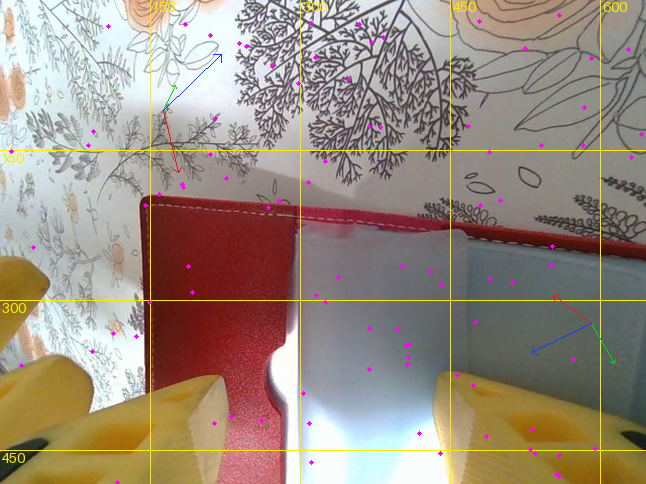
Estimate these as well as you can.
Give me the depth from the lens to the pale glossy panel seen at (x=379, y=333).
0.095 m.

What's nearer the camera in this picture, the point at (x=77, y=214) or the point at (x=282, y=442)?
The point at (x=282, y=442).

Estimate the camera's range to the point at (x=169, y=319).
0.142 m.

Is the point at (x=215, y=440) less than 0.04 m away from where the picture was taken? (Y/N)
N.

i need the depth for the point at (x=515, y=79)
0.082 m.

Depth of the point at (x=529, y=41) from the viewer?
0.079 m.

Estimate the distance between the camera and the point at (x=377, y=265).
0.094 m.

